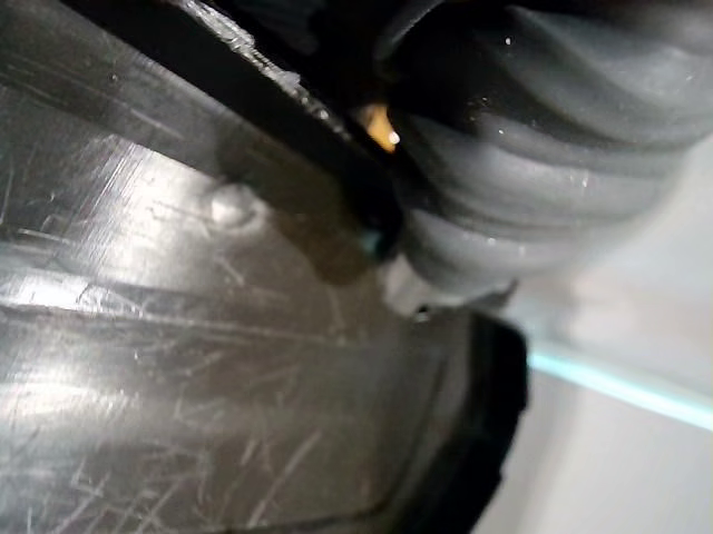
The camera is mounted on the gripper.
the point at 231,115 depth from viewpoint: 9.1 centimeters
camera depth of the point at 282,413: 11.2 centimeters
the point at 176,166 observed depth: 8.7 centimeters
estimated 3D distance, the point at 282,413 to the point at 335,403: 2.2 centimeters
